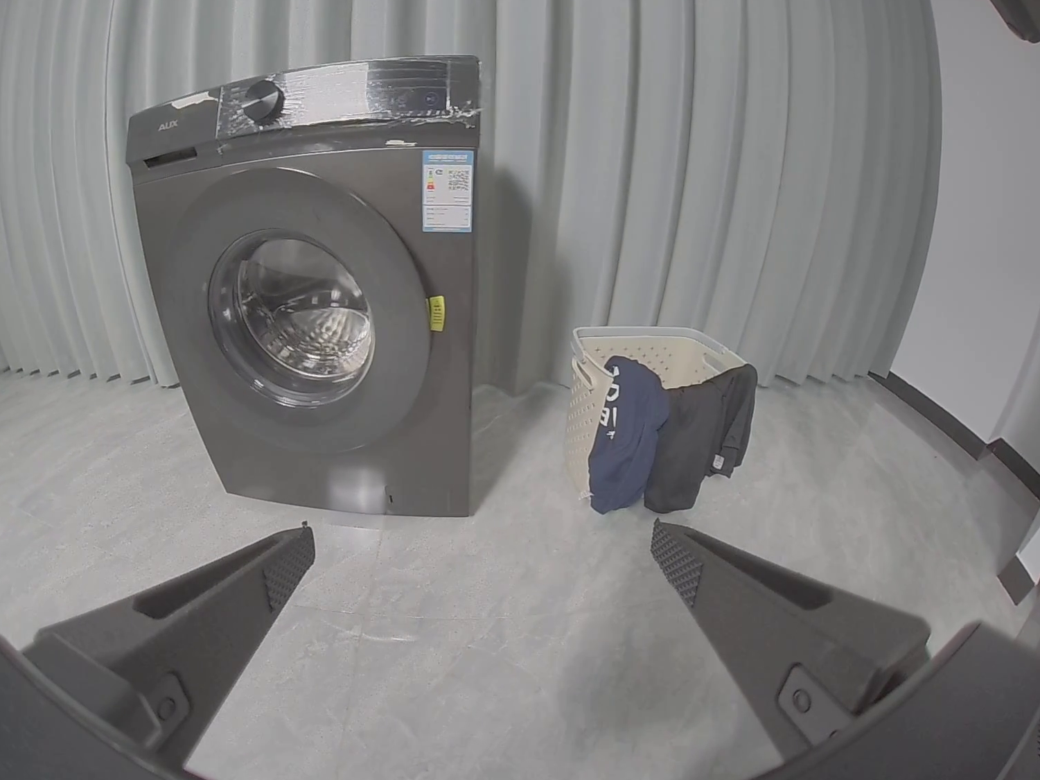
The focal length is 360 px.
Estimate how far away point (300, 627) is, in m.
0.501
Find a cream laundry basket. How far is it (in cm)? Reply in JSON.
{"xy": [681, 356], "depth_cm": 89.6}
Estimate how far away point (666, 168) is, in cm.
90.7
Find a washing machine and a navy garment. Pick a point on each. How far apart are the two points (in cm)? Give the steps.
Washing machine: at (307, 204), depth ~ 43.4 cm
Navy garment: at (635, 412), depth ~ 60.2 cm
Gap in the image plane ~ 59.2 cm
Depth gap = 60.2 - 43.4 = 16.8 cm
Straight-line distance = sqrt(gap in the image plane**2 + depth gap**2) = sqrt(59.2**2 + 16.8**2) = 61.5 cm
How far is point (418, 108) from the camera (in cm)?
40.6
